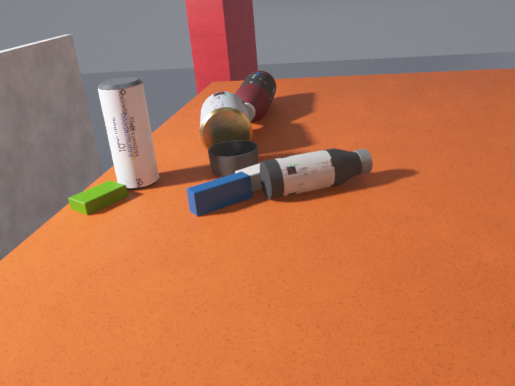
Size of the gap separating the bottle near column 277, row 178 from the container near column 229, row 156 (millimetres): 55
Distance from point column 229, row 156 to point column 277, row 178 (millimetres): 104
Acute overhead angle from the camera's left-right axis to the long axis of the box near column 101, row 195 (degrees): 53
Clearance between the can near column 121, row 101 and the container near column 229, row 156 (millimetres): 68
